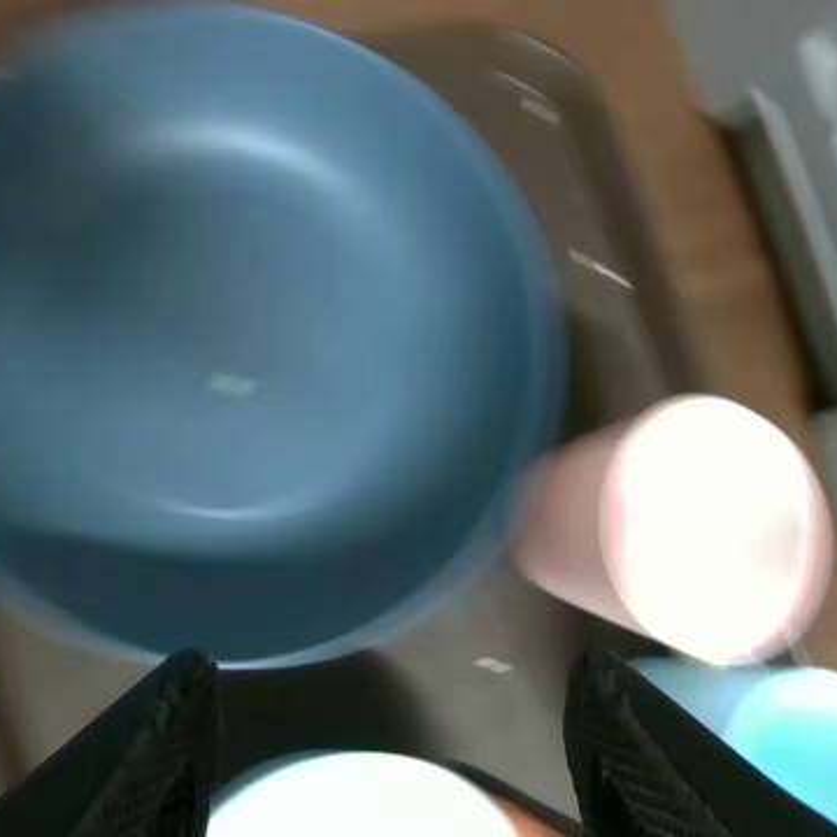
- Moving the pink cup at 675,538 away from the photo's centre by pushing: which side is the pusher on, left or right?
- left
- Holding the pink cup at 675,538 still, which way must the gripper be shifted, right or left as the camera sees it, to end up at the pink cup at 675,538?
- right
